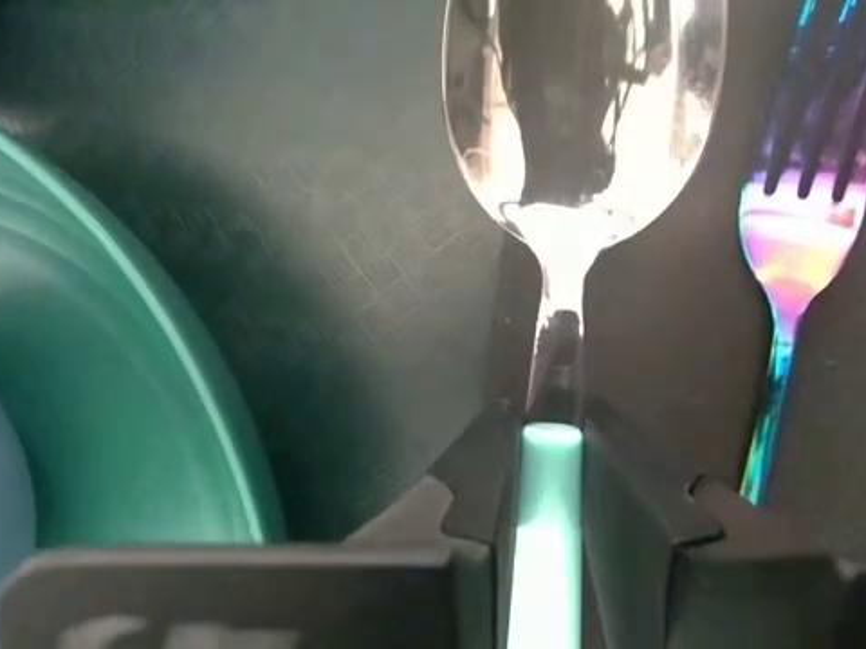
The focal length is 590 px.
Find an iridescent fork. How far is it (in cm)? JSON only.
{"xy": [859, 44], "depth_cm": 10.5}
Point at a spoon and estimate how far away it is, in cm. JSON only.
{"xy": [583, 78], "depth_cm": 9.1}
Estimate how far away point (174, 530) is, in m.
0.153
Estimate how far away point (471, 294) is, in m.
0.134
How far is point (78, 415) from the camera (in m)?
0.154
